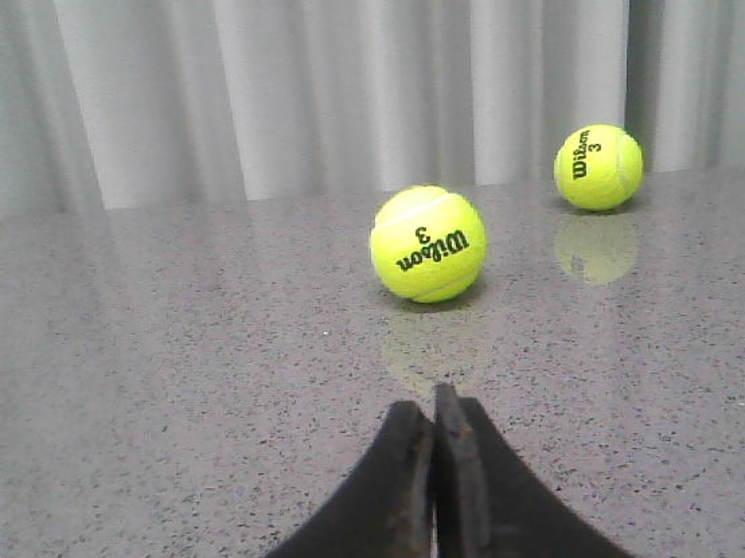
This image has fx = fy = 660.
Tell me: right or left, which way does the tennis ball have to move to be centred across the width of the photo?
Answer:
Left
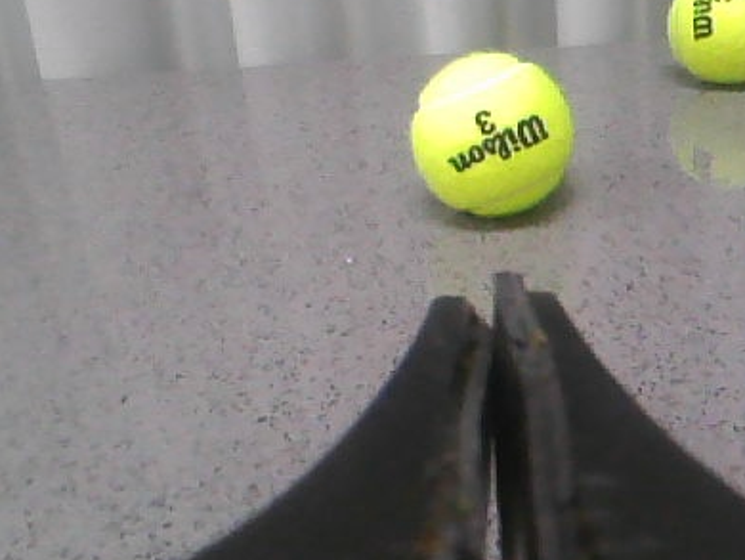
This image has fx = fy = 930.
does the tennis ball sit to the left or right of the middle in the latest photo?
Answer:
Right
